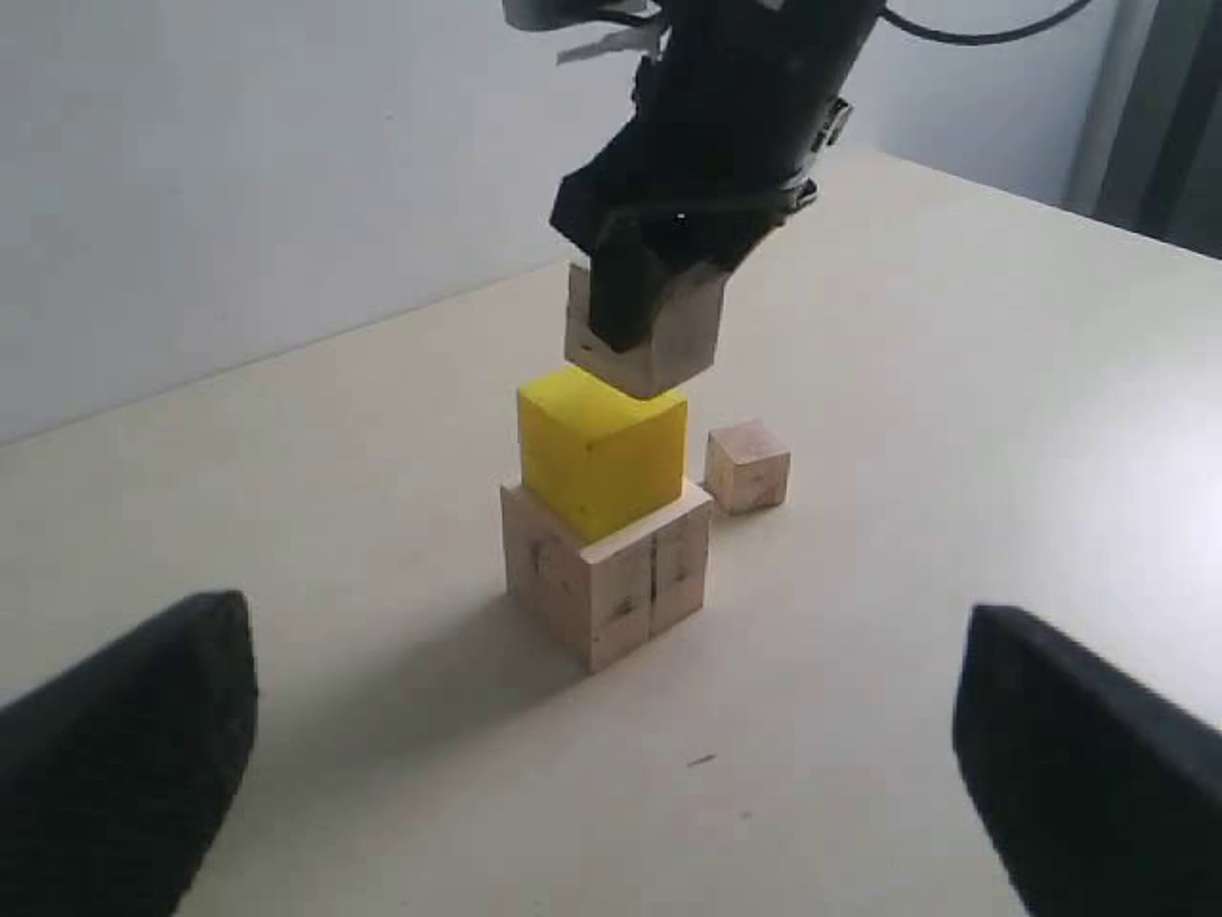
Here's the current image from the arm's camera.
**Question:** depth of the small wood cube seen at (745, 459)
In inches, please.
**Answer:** 22.5

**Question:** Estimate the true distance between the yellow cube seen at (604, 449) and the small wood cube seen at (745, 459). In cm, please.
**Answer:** 17.0

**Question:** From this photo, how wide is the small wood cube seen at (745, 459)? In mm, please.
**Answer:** 53

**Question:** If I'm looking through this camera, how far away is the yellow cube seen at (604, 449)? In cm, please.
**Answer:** 42.5

